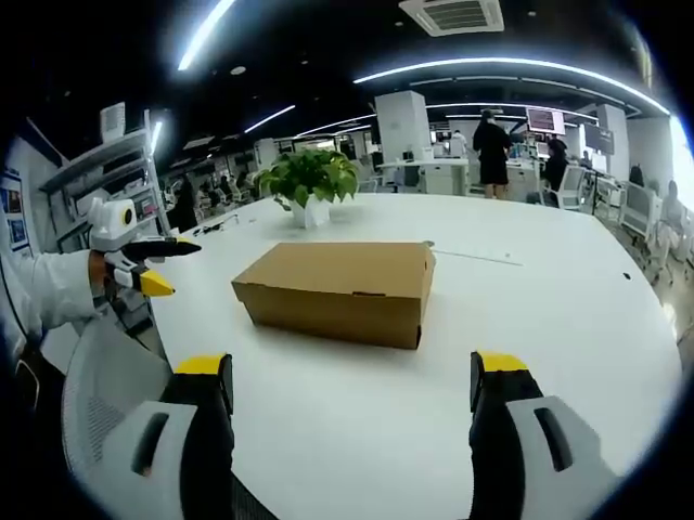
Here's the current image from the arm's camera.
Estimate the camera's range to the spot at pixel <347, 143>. ~5779 millimetres
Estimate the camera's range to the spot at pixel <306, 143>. ~5767 millimetres
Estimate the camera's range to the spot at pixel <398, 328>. ~269 millimetres
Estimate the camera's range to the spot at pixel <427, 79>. ~3747 millimetres
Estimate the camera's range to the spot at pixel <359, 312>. ~276 millimetres
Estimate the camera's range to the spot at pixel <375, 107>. ~4987 millimetres
